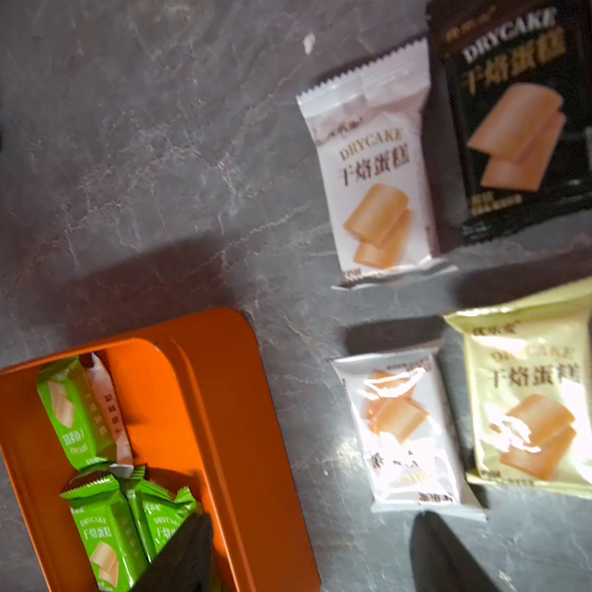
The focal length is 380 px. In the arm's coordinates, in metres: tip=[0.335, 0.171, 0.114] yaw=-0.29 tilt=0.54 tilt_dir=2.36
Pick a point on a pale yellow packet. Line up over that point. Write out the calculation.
Pale yellow packet: at (527, 337)
Going straight down, the gripper lands at: (404, 400)
Offset right in the picture ≈ 0.045 m
Offset up in the picture ≈ 0.033 m
Picture right, in the arm's axes = (cos(yaw), sin(yaw)) = (cos(-0.29), sin(-0.29)) = (0.958, -0.286)
Picture up, in the arm's axes = (-sin(yaw), cos(yaw)) = (0.286, 0.958)
Move = offset right × picture right + offset up × picture up = 0.045 × (0.958, -0.286) + 0.033 × (0.286, 0.958) = (0.053, 0.019) m
Goal = tip + move = (0.335, 0.171) + (0.053, 0.019) = (0.388, 0.190) m
Distance to move = √(0.053² + 0.019²) = 0.056 m
Lined up before moving (within 0.02 m)? 0.056 ≥ 0.02, so no
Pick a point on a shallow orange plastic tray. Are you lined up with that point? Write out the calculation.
Shallow orange plastic tray: at (186, 367)
Going straight down, the gripper lands at: (404, 400)
Offset right in the picture ≈ -0.093 m
Offset up in the picture ≈ 0.010 m
Picture right, in the arm's axes = (cos(yaw), sin(yaw)) = (cos(-0.29), sin(-0.29)) = (0.958, -0.286)
Picture up, in the arm's axes = (-sin(yaw), cos(yaw)) = (0.286, 0.958)
Move = offset right × picture right + offset up × picture up = -0.093 × (0.958, -0.286) + 0.010 × (0.286, 0.958) = (-0.086, 0.036) m
Goal = tip + move = (0.335, 0.171) + (-0.086, 0.036) = (0.249, 0.207) m
Distance to move = √((-0.086)² + 0.036²) = 0.093 m
Lined up (within 0.02 m)? 0.093 ≥ 0.02, so no
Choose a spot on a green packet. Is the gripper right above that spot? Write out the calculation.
Green packet: at (64, 387)
Going straight down, the gripper lands at: (404, 400)
Offset right in the picture ≈ -0.223 m
Offset up in the picture ≈ -0.029 m, after correcting for the viewing angle (in raw pixels, the point is above the landing spot)
Picture right, in the arm's axes = (cos(yaw), sin(yaw)) = (cos(-0.29), sin(-0.29)) = (0.958, -0.286)
Picture up, in the arm's axes = (-sin(yaw), cos(yaw)) = (0.286, 0.958)
Move = offset right × picture right + offset up × picture up = -0.223 × (0.958, -0.286) + (-0.029) × (0.286, 0.958) = (-0.222, 0.036) m
Goal = tip + move = (0.335, 0.171) + (-0.222, 0.036) = (0.113, 0.207) m
Distance to move = √((-0.222)² + 0.036²) = 0.225 m
Lined up (within 0.02 m)? 0.225 ≥ 0.02, so no
